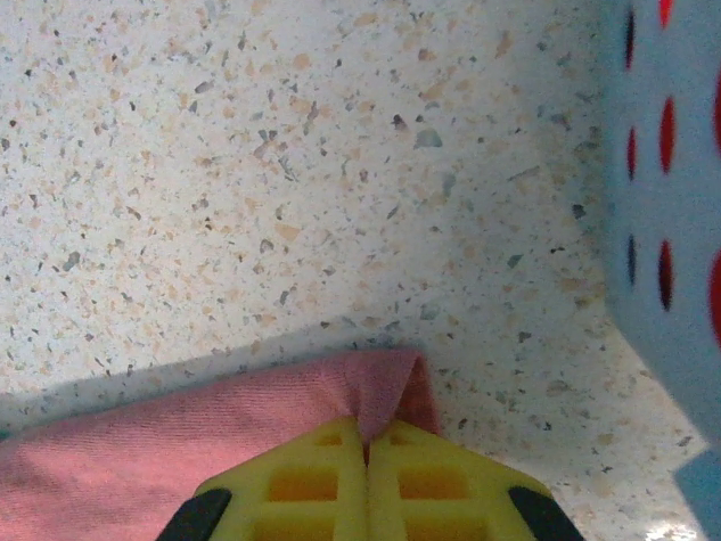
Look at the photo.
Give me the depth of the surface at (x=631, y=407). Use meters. Somewhere near 0.084 m.
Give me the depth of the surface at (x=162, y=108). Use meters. Somewhere near 0.108 m.
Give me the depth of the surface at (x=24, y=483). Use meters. Somewhere near 0.120 m.
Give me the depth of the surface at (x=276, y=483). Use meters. Somewhere near 0.069 m.
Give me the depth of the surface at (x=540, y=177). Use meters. Somewhere near 0.085 m.
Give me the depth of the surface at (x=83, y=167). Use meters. Somewhere near 0.117 m.
